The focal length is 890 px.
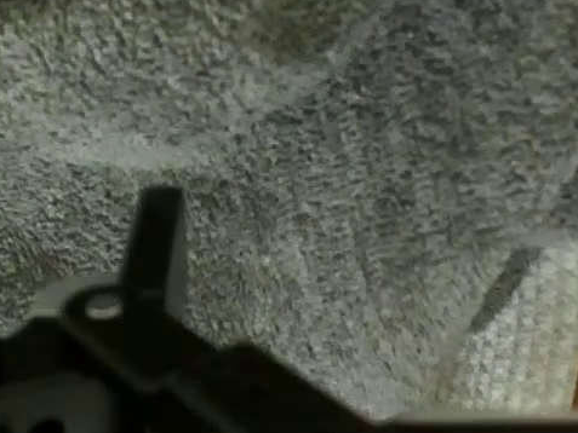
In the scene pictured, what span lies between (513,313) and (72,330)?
5.97 inches

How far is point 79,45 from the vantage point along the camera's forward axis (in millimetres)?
188

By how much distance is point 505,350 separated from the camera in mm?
242

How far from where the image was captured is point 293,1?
17.1 centimetres

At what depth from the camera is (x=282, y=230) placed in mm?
241

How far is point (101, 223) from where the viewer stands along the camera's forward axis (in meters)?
0.27

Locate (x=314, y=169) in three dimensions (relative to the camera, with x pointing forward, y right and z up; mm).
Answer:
(228, 6, 12)

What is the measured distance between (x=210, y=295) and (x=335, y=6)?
114 millimetres

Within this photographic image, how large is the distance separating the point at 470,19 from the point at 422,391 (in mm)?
103

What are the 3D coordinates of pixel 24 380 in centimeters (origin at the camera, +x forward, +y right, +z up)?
(11.2, -3.3, -2.0)

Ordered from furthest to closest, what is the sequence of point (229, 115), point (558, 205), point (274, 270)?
point (274, 270) > point (229, 115) > point (558, 205)

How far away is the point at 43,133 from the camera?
22.9 centimetres

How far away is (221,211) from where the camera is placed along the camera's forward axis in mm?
253

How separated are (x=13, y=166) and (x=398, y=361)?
4.88 inches

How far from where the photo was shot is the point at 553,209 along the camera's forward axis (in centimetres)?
18.7

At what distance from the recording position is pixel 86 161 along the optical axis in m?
0.25

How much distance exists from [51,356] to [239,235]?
0.14m

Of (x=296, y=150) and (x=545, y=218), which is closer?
(x=545, y=218)

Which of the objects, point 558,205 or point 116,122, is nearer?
point 558,205

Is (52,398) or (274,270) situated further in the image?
(274,270)

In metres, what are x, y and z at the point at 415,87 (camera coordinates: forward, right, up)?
(0.196, 0.028, 0.029)

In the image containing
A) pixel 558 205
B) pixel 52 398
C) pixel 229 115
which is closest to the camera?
pixel 52 398

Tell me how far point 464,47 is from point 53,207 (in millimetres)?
141
